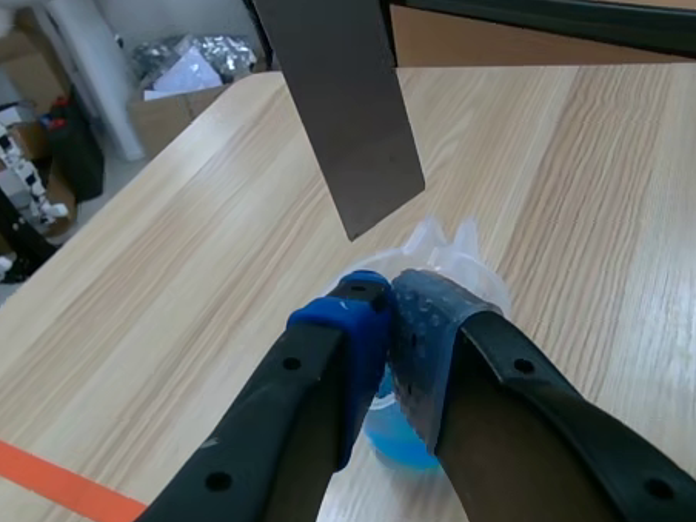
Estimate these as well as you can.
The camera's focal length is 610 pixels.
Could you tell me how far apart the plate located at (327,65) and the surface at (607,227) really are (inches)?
11.7
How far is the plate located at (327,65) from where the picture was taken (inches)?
7.8
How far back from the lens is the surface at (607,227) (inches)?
16.7
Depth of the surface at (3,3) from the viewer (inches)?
77.4
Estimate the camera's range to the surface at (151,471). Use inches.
13.7
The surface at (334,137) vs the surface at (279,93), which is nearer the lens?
surface at (334,137)
